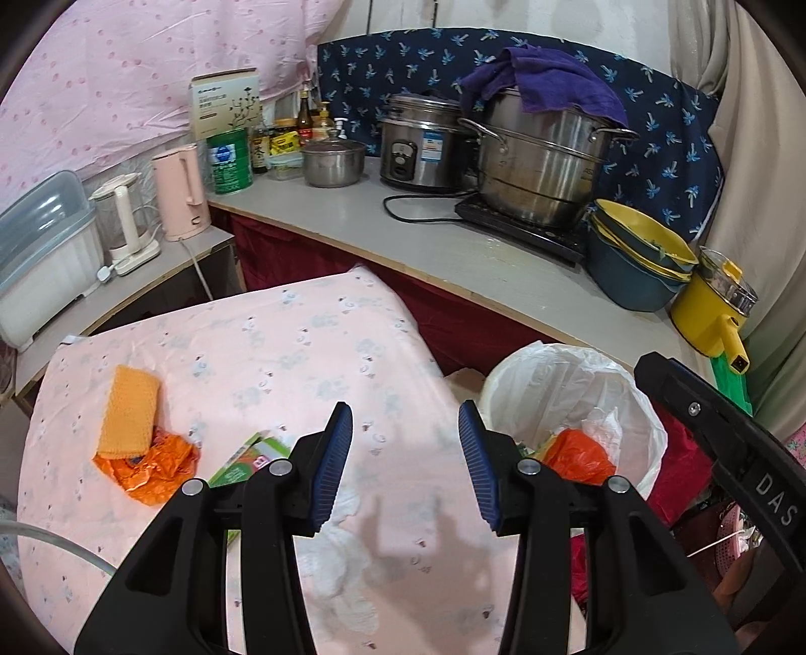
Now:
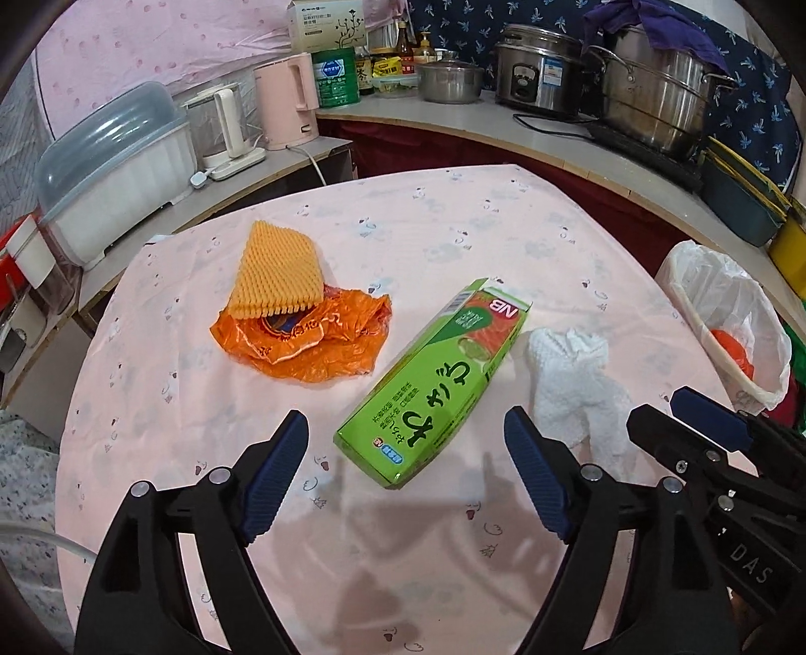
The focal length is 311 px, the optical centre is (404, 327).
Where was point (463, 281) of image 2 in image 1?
[252, 430]
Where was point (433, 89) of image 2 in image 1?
[315, 174]
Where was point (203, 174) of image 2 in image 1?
[107, 269]
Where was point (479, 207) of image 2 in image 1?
[293, 340]
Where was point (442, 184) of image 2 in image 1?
[273, 310]
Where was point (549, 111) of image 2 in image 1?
[430, 187]
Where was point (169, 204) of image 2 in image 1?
[81, 297]
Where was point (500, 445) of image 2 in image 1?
hidden
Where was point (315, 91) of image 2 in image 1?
[202, 183]
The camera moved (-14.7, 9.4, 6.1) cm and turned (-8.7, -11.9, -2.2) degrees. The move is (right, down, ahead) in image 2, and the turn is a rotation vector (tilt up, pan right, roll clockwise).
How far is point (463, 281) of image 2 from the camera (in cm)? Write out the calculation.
Match in image 1: (252, 430)
Lens distortion: too large to triangulate
Depth ≈ 26.3 cm
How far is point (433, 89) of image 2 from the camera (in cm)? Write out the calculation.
Match in image 1: (315, 174)
Lens distortion: too large to triangulate
Depth ≈ 63.7 cm
